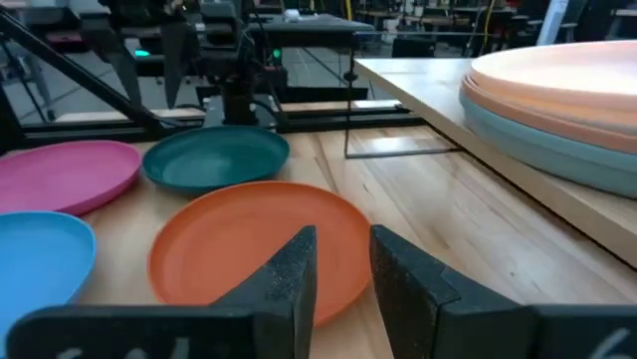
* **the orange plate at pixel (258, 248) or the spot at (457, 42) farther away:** The spot at (457, 42)
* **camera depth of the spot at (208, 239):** 32.3cm
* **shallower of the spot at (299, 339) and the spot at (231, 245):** The spot at (299, 339)
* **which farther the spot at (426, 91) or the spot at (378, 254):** The spot at (426, 91)
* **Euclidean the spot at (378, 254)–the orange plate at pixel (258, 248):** 24.4cm
